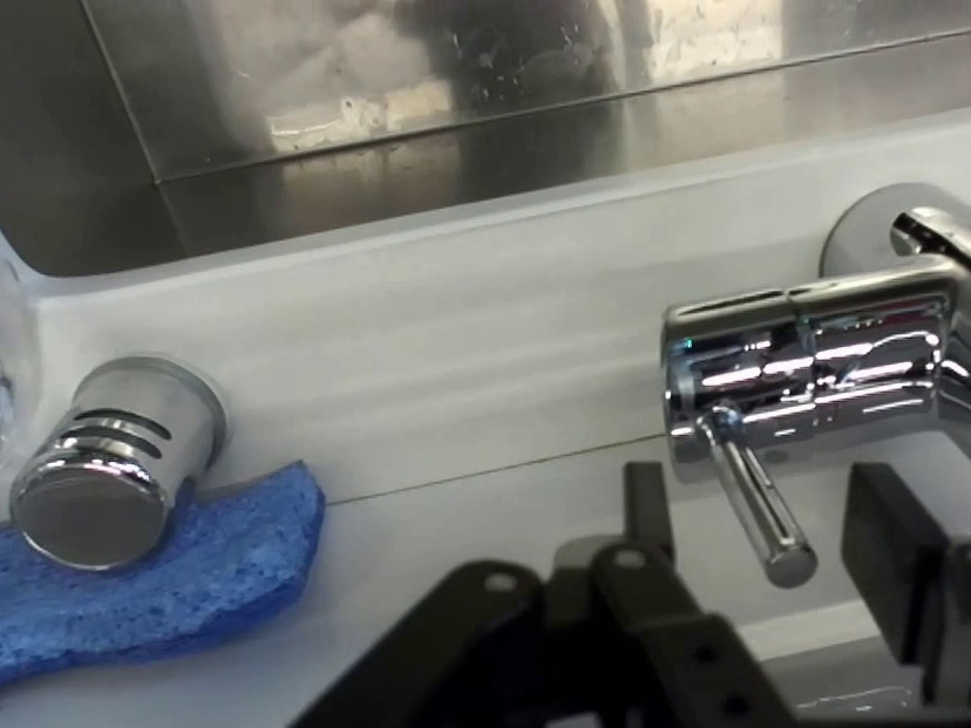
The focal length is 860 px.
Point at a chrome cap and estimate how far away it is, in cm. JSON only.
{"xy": [117, 458], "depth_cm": 22.9}
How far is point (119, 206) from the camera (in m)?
0.381
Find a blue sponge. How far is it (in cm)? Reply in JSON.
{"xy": [230, 573], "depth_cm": 23.5}
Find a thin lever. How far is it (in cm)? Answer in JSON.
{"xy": [776, 541], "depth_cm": 16.8}
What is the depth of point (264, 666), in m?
0.240
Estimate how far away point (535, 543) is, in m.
0.275
